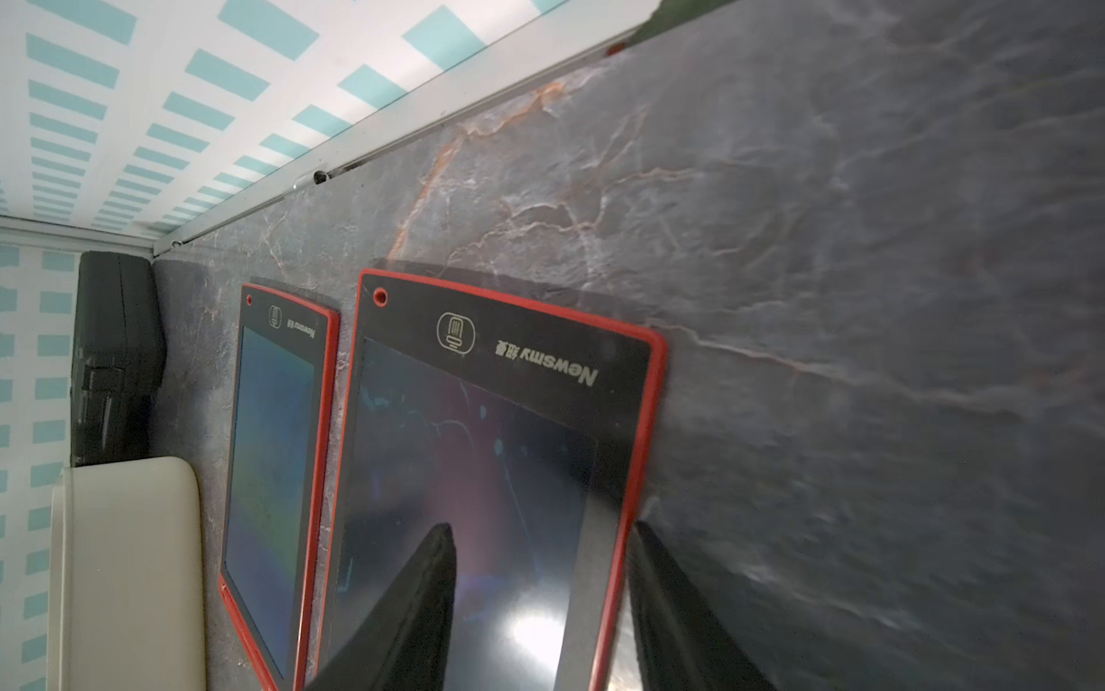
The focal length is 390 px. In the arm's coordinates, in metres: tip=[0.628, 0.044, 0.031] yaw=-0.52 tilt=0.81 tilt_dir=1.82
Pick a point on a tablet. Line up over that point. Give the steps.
Tablet: at (285, 329)
Going straight down, the gripper lands at: (576, 537)
Error right in the picture: about -0.198 m
Error up in the picture: about 0.064 m
Picture right, in the arm's axes = (cos(yaw), sin(yaw)) = (cos(-0.52), sin(-0.52)) = (0.868, -0.497)
Picture up, in the arm's axes = (-sin(yaw), cos(yaw)) = (0.497, 0.868)
Move = error right * picture right + error up * picture up = -0.198 * (0.868, -0.497) + 0.064 * (0.497, 0.868) = (-0.140, 0.154) m
New position = tip + move = (0.628, 0.044) + (-0.140, 0.154) = (0.488, 0.198) m
Distance to move = sqrt((-0.140)^2 + 0.154^2) = 0.208 m
Lined up already (within 0.02 m)? 0.208 >= 0.02, so no
